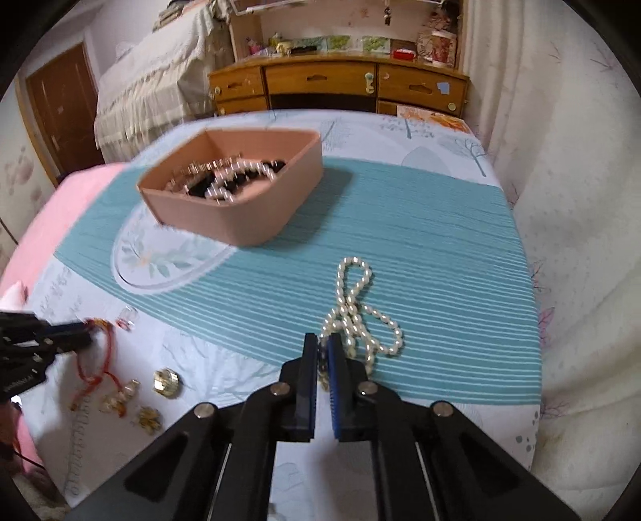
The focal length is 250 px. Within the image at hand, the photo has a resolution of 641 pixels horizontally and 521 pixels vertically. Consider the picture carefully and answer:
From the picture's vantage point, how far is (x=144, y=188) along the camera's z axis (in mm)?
202

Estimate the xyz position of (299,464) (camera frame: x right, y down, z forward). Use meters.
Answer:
(-0.012, 0.100, 0.102)

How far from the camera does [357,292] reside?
15.6 cm

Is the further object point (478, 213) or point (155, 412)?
point (478, 213)

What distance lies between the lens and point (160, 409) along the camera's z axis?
0.386 feet

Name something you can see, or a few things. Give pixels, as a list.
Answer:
- pearl necklace [356,312]

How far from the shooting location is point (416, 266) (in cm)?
16.8

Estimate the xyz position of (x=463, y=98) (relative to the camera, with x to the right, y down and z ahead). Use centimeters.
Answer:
(53.1, -66.2, 61.8)

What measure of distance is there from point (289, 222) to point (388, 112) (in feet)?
2.959

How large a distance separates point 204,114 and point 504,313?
1.520 metres

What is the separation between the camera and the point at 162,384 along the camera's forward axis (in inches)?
4.83

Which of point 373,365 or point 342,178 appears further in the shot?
point 342,178

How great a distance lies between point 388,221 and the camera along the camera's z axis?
19.6cm

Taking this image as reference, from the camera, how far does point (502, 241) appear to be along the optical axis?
0.177 meters

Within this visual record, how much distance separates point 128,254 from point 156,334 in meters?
0.118

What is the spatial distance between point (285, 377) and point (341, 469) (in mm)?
69

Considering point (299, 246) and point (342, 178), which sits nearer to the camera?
point (299, 246)

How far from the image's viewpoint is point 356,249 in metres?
0.181
